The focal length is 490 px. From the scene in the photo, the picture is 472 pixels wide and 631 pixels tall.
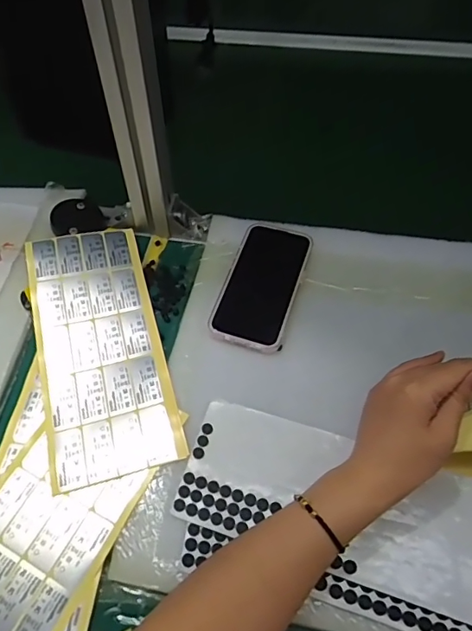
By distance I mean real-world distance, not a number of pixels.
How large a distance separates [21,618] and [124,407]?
0.180 metres

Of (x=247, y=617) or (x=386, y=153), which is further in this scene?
(x=386, y=153)

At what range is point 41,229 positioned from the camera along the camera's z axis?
56.6 centimetres

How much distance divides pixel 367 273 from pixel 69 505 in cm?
37.2

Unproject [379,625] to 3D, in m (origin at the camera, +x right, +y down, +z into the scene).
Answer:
(0.106, 0.228, 0.368)

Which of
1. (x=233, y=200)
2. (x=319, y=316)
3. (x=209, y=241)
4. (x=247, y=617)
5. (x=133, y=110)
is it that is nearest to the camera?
(x=247, y=617)

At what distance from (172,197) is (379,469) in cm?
36.3

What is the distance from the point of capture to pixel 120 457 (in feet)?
1.419

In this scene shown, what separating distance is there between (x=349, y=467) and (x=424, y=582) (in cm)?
14.7

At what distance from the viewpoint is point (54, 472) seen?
42.6 cm

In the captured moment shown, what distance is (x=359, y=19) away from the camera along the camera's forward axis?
1243 millimetres

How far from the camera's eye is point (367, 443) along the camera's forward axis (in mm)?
368

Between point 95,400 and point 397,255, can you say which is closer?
point 95,400

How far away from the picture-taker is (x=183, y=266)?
0.560 metres

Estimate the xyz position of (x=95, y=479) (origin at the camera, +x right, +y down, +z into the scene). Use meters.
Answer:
(-0.122, 0.142, 0.424)

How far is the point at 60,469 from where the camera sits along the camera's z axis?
428 millimetres

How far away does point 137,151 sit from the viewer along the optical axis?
482 millimetres

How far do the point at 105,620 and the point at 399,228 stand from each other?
0.437 m

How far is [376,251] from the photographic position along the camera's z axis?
21.23 inches

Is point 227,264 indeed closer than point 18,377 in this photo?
No

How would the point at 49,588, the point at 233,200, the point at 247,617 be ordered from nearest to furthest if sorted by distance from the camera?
the point at 247,617, the point at 49,588, the point at 233,200

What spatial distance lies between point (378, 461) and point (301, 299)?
199 mm

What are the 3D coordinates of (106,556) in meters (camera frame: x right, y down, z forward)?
(-0.104, 0.194, 0.393)
